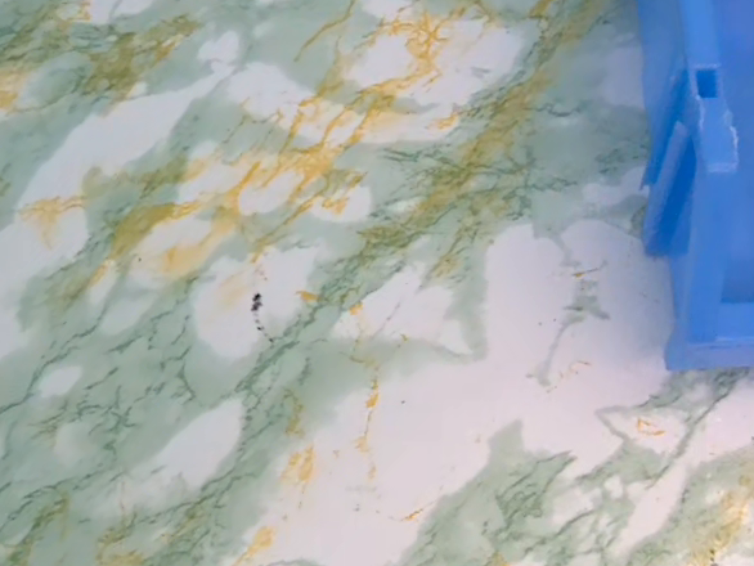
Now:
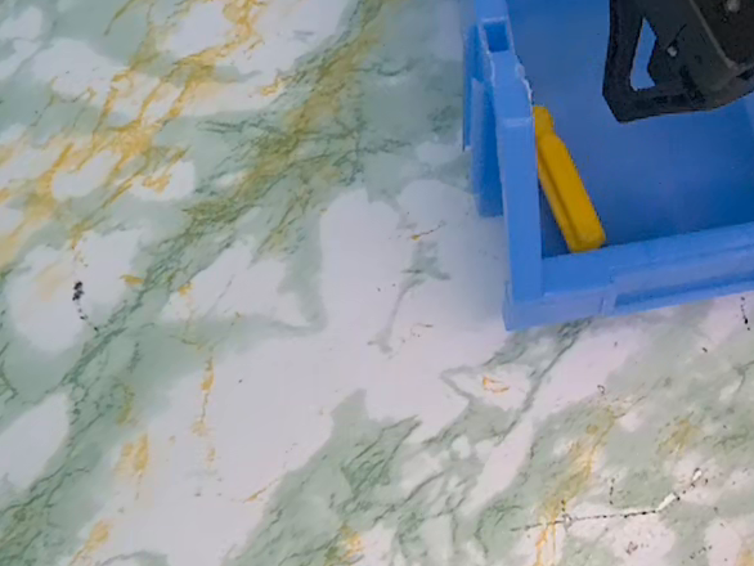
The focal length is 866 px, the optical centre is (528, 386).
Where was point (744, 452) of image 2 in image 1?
out of view
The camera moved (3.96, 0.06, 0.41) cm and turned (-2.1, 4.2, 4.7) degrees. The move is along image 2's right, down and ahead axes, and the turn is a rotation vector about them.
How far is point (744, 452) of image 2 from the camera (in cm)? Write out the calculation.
Match in image 1: out of view, so can't triangulate
Estimated depth ≈ 37.3 cm
